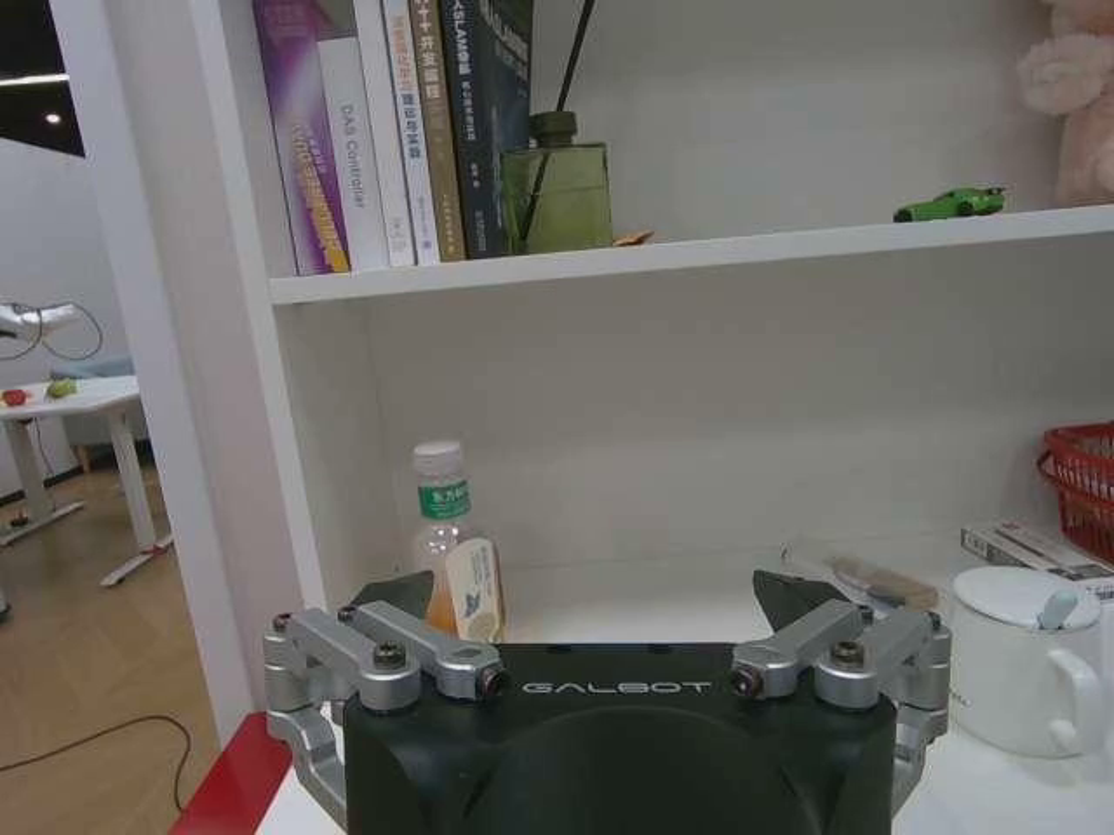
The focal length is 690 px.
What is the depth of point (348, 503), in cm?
61.5
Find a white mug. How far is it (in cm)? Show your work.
Location: (1027, 658)
Opposite edges: (1019, 567), (1036, 757)
Span in pixels = √((1036 - 1019)² + (757 - 567)²) = 191 px
True span ≈ 12.4 cm
Depth = focal length × true span / span in pixels = 690 × 12.4 / 191 = 44.8 cm
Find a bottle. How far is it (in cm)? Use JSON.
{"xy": [448, 554], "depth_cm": 54.7}
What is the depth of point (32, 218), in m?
4.29
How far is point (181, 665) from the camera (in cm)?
209.3
